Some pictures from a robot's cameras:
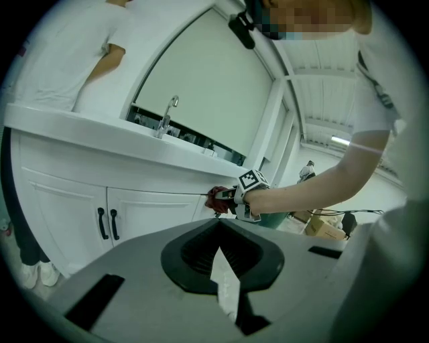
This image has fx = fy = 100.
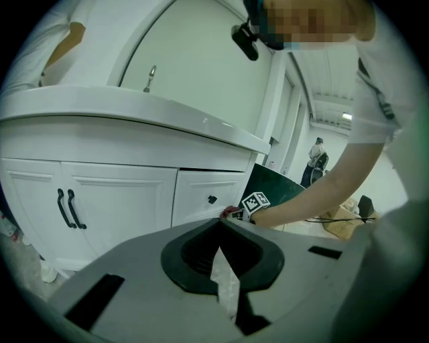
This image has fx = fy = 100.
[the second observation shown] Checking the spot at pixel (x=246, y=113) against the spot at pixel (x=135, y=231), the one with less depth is the spot at pixel (x=135, y=231).
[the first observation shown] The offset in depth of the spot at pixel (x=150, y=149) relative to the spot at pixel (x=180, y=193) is -12 cm.
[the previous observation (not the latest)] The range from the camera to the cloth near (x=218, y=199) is 37 cm.
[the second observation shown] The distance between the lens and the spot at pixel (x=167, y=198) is 26 cm.
